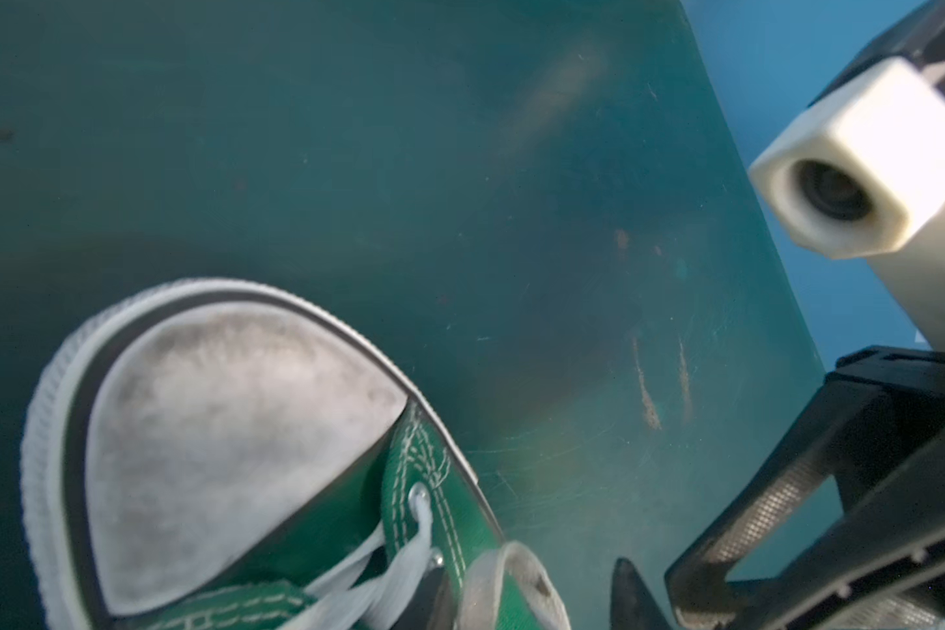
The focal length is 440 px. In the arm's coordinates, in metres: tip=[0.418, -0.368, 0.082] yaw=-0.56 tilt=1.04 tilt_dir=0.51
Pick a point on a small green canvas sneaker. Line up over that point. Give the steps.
Small green canvas sneaker: pixel (251, 490)
Going straight down, the gripper lands at: (513, 569)
Gap right in the picture ≈ -0.050 m
Gap up in the picture ≈ 0.016 m
Picture right, in the arm's axes = (cos(yaw), sin(yaw)) = (cos(-0.56), sin(-0.56)) = (0.847, -0.531)
Picture up, in the arm's axes = (-sin(yaw), cos(yaw)) = (0.531, 0.847)
Move = gap right × picture right + gap up × picture up = -0.050 × (0.847, -0.531) + 0.016 × (0.531, 0.847) = (-0.034, 0.040) m
Goal = tip + move = (0.418, -0.368) + (-0.034, 0.040) = (0.384, -0.328) m
Length of the move = √((-0.034)² + 0.040²) = 0.052 m
Lined up to begin with (within 0.02 m)? 0.052 ≥ 0.02, so no
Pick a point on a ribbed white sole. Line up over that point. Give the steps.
Ribbed white sole: pixel (55, 539)
Going straight down, the gripper lands at: (513, 569)
Gap right in the picture ≈ -0.077 m
Gap up in the picture ≈ 0.008 m
Picture right, in the arm's axes = (cos(yaw), sin(yaw)) = (cos(-0.56), sin(-0.56)) = (0.847, -0.531)
Picture up, in the arm's axes = (-sin(yaw), cos(yaw)) = (0.531, 0.847)
Move = gap right × picture right + gap up × picture up = -0.077 × (0.847, -0.531) + 0.008 × (0.531, 0.847) = (-0.061, 0.048) m
Goal = tip + move = (0.418, -0.368) + (-0.061, 0.048) = (0.357, -0.320) m
Length of the move = √((-0.061)² + 0.048²) = 0.078 m
Lined up to begin with (within 0.02 m)? 0.078 ≥ 0.02, so no
